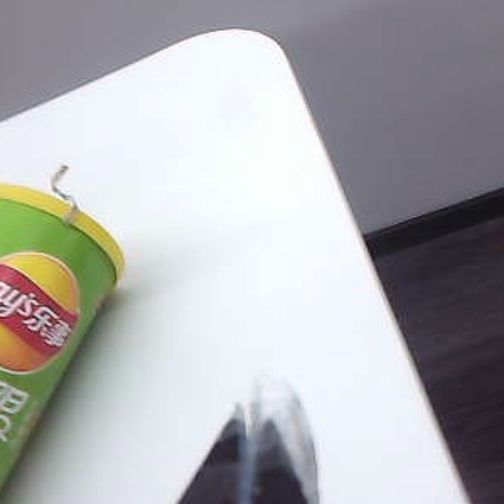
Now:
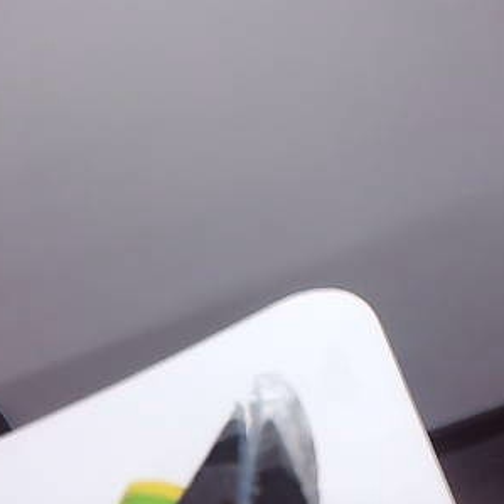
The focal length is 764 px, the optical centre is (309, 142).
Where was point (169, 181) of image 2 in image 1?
out of view
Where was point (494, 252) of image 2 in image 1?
[431, 49]
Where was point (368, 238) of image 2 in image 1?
[297, 27]
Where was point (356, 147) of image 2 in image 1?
out of view
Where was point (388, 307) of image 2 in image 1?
[317, 106]
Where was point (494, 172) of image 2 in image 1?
out of view
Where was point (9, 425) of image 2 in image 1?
out of view
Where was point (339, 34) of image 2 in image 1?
out of view
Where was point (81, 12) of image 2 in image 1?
out of view
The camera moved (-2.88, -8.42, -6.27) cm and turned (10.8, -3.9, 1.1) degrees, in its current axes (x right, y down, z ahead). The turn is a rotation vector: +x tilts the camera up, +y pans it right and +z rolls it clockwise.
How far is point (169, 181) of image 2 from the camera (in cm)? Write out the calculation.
Same point in image 1: out of view, so can't triangulate
Depth ≈ 85.3 cm
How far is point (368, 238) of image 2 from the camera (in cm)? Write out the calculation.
Same point in image 1: (297, 27)
Lens distortion: small
Without the rotation = (297, 27) rotated by (-10.8, 3.9, -1.1) degrees = (348, 172)
Parallax in y = 172 - 238 = -66 px
Pixels from centre = 172 - 142 = 30 px
Depth = (focal length · move down - pixels from centre · move ahead) / parallax = (764 · (-8.42) - 30 · (-6.27)) / (-66) = (-6432.88 - (-188.1)) / (-66) = -6244.78 / (-66) = 94.6 cm
